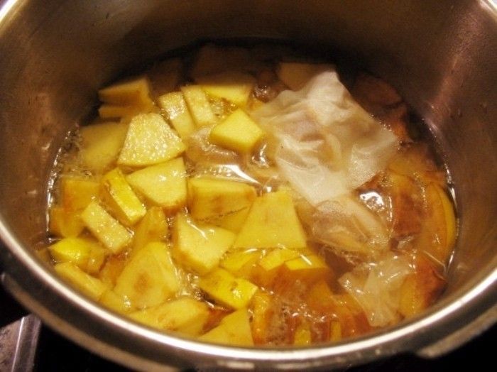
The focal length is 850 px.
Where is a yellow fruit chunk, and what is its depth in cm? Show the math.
Pixel: (438, 224)
Opposite edges: (437, 184), (438, 260)
Apparent size = √((438 - 437)² + (260 - 184)²) = 76 px
Real size ≈ 4.0 cm
Distance from the camera = focal length · real size / apparent size = 850 · 4.0 / 76 = 44.7 cm
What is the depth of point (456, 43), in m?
0.453
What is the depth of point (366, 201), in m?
0.438
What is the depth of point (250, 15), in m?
0.497
